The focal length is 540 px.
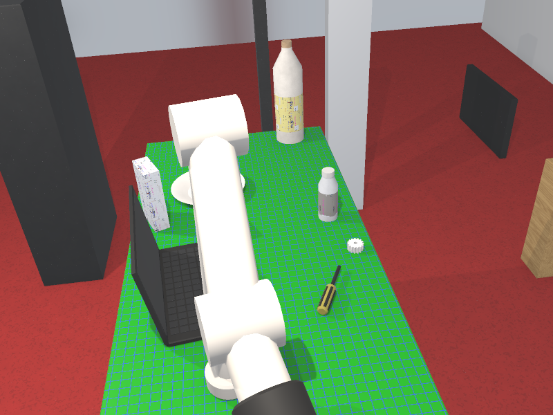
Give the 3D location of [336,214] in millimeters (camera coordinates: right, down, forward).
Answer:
(149, 16, 1346)

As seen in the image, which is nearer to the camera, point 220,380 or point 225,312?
point 225,312

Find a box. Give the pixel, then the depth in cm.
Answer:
(151, 194), 129.0 cm

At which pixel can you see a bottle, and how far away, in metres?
(327, 196), 1.306 metres

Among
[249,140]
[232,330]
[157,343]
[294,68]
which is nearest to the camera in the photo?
[232,330]

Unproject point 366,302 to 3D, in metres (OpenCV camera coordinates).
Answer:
(0.184, 0.194, 1.105)

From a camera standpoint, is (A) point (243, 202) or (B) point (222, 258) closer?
(B) point (222, 258)

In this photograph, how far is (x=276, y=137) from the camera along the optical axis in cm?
174.0

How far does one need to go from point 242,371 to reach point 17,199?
84.67 inches

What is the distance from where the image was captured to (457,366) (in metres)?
2.074

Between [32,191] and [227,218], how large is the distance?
2.049m

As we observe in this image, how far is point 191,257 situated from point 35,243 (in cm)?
150.8

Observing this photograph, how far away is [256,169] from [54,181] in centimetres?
112.9

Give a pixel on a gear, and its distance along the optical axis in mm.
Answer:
(355, 245), 1235 mm

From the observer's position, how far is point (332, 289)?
3.643ft

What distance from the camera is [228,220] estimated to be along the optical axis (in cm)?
51.3

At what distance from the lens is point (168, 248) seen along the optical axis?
4.166ft

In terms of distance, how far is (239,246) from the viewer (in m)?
0.507

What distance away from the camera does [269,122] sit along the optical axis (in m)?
2.682

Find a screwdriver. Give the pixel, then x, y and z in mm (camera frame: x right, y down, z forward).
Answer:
(328, 294), at (106, 177, 1096)

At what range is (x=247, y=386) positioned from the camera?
458 mm
